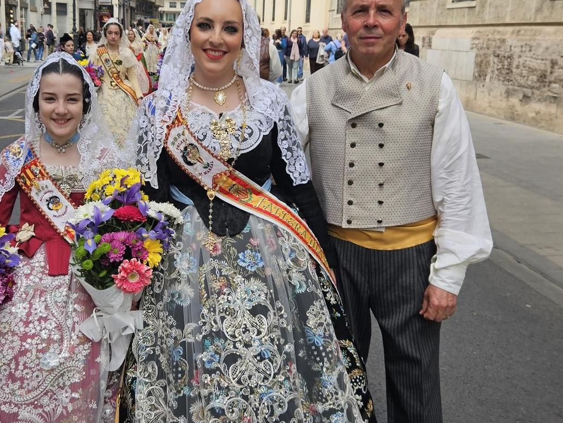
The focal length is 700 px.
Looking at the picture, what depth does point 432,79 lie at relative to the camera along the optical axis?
8.31 ft

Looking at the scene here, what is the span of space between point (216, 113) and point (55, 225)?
0.72m

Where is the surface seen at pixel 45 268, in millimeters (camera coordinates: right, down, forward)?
(-833, 204, 2397)

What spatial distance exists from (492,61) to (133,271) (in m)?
13.6

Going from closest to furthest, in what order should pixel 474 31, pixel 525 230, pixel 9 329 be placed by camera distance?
pixel 9 329
pixel 525 230
pixel 474 31

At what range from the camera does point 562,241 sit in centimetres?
680

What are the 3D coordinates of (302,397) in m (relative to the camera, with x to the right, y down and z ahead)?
(0.07, 0.62, 2.38)

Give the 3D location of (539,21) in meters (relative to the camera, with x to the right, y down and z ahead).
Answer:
(4.50, -3.36, 13.04)

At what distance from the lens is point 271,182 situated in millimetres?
2630

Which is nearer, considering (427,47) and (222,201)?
(222,201)

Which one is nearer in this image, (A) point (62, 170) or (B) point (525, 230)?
(A) point (62, 170)

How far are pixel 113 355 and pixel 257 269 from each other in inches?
22.8

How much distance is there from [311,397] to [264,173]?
0.81 meters

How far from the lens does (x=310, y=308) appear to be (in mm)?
2455

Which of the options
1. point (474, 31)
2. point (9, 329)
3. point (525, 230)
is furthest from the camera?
point (474, 31)

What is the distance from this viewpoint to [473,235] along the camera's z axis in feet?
8.37

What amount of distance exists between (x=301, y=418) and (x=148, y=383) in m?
0.52

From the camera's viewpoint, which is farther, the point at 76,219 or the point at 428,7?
the point at 428,7

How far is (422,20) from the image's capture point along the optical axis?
1797cm

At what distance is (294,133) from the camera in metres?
2.57

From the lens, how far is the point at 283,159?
2.57 metres

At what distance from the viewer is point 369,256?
2626mm

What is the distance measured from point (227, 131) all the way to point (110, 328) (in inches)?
31.9
